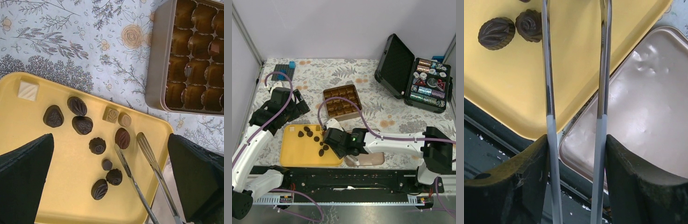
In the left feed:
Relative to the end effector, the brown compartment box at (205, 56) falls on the right.
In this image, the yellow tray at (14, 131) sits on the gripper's left.
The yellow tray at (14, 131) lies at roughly 29.7 cm from the camera.
